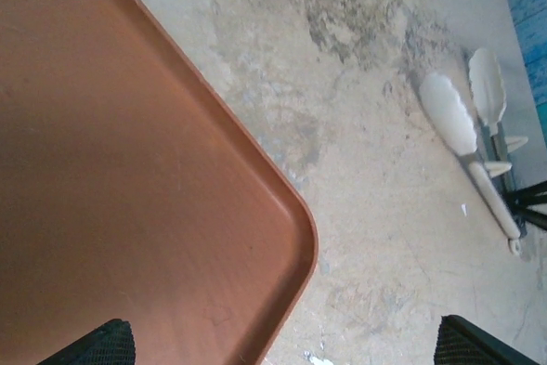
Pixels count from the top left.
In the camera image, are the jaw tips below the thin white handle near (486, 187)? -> Yes.
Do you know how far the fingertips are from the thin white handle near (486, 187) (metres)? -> 0.374 m.
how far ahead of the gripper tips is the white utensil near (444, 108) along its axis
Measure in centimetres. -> 29.5 cm.
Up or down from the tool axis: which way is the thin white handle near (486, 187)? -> Down.
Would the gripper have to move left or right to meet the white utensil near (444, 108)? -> Right.
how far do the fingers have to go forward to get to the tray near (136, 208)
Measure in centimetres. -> 7.9 cm.
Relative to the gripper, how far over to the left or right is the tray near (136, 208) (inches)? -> 2.7 in to the left.
